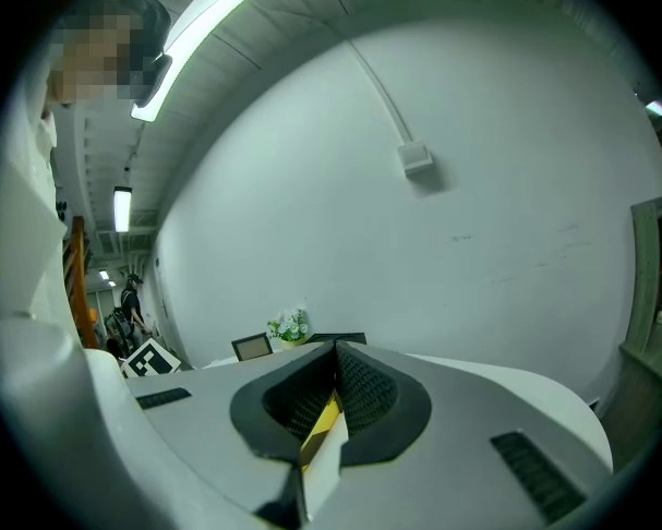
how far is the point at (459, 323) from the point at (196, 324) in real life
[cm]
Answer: about 201.8 cm
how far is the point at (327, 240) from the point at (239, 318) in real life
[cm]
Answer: about 76.5 cm
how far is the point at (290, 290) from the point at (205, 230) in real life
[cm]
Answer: about 87.9 cm
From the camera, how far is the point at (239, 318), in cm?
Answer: about 91.8 cm
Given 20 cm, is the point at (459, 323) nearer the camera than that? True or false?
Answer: false
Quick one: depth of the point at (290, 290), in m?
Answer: about 0.692 m
